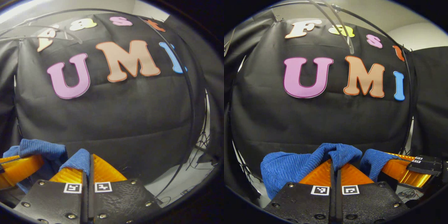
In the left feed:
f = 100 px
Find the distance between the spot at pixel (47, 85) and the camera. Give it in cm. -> 53.4 centimeters
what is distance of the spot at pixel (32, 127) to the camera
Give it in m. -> 0.487 meters
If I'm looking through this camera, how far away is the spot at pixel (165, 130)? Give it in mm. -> 546 millimeters
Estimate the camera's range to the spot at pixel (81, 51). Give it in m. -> 0.512 meters
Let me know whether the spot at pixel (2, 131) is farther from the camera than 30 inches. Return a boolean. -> False
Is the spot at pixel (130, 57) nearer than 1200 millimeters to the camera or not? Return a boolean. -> True
